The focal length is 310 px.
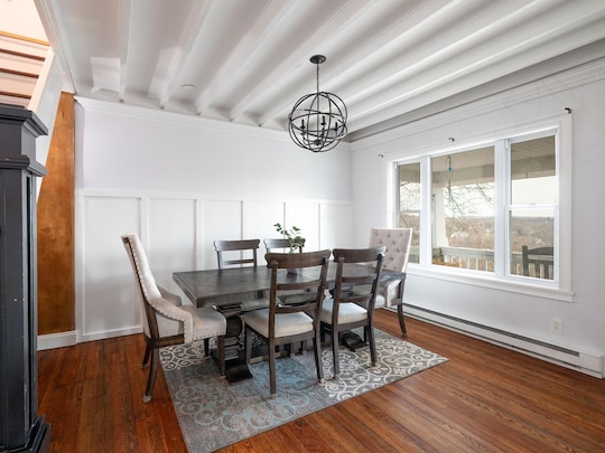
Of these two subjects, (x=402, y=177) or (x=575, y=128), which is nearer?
(x=575, y=128)

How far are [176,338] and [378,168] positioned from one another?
3.66 metres

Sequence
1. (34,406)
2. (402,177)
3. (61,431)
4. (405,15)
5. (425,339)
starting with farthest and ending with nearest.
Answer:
1. (402,177)
2. (425,339)
3. (405,15)
4. (61,431)
5. (34,406)

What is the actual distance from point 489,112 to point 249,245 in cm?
297

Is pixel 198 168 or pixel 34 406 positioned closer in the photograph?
pixel 34 406

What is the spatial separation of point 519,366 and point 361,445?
1.87 m

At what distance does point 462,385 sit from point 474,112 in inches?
110

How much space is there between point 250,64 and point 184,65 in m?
0.58

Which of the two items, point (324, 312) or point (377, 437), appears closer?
point (377, 437)

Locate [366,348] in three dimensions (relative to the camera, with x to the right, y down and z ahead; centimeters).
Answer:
(62, 120, 312)

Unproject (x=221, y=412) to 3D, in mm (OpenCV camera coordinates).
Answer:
(-545, 1235, 2050)

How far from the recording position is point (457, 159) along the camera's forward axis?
155 inches

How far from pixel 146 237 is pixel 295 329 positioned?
2.09 meters

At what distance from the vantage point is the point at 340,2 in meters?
2.07

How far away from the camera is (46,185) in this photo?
9.42 feet

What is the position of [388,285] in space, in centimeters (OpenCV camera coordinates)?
(88, 62, 333)

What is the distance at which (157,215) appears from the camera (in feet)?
11.5

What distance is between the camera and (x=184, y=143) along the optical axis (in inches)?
145

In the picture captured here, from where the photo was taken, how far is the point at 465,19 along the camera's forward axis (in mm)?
2259

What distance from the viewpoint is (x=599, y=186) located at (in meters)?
2.75

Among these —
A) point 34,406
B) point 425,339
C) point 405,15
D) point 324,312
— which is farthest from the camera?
point 425,339

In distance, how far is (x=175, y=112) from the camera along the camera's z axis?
11.8 feet

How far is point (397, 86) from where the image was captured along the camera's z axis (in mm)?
3321
